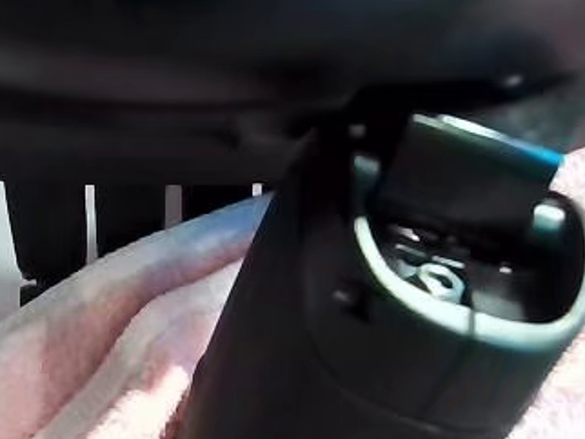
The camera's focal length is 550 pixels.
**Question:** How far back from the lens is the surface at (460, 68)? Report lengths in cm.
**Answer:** approx. 5.7 centimetres

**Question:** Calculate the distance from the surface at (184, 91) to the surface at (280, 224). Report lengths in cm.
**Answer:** approx. 1.9 centimetres

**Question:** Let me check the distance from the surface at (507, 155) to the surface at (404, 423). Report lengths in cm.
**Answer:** approx. 2.8 centimetres

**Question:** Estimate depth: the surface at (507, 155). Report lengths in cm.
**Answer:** approx. 5.8 centimetres

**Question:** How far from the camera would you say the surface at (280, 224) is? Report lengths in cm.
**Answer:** approx. 6.4 centimetres

